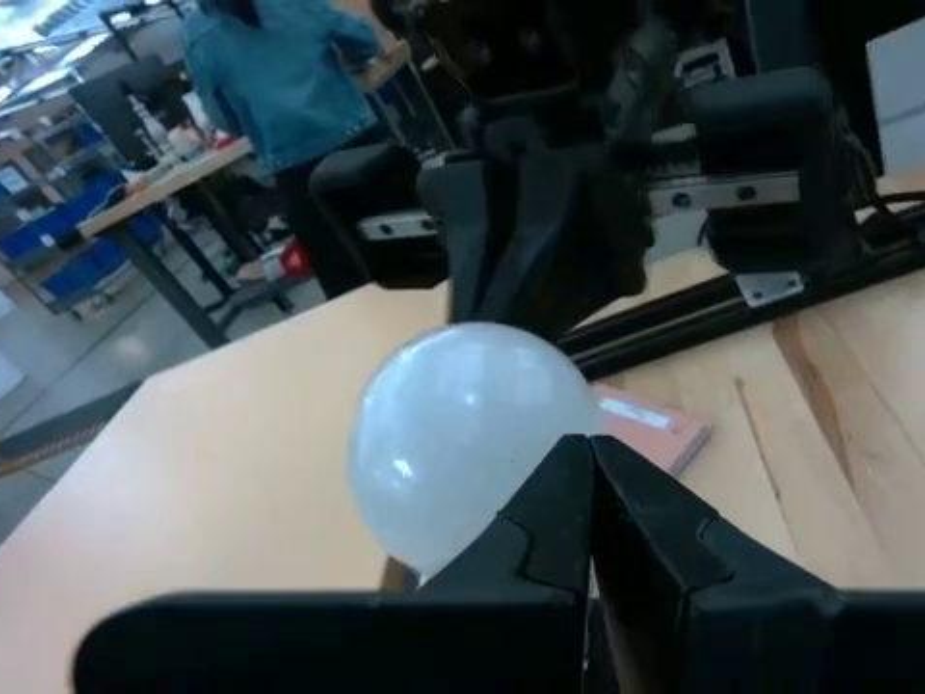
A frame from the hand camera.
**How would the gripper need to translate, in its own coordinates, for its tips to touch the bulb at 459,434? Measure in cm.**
In the tool frame, the bulb at 459,434 is offset from the fingertips by 2.4 cm left, 0.1 cm up and 0.8 cm forward.

